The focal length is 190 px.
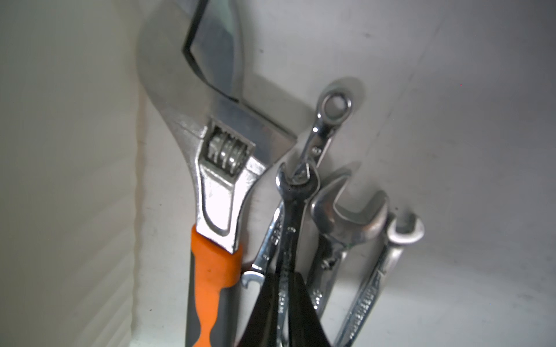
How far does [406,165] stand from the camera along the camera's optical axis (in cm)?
7.1

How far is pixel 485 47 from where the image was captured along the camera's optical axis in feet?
0.186

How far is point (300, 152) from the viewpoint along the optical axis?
0.073 meters

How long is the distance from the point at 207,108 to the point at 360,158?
5.6 cm

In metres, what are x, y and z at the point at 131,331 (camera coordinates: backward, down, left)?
(-0.128, 0.098, 0.096)

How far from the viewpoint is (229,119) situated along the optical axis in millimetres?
63

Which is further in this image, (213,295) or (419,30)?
(213,295)

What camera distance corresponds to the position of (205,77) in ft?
0.207

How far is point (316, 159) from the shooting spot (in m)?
0.073

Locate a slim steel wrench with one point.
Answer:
(296, 192)

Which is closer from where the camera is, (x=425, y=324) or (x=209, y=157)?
(x=209, y=157)

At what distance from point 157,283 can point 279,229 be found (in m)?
0.081

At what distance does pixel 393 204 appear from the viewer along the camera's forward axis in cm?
7.7

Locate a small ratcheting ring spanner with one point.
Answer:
(334, 108)

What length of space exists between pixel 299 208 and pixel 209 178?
0.119 ft

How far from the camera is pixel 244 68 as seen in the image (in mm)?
66

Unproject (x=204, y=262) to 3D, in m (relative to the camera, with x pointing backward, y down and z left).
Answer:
(-0.085, 0.036, 0.031)

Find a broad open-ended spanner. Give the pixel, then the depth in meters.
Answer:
(346, 232), 0.076 meters

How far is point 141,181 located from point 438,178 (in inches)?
4.72

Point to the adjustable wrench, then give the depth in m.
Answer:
(216, 186), 0.072 m
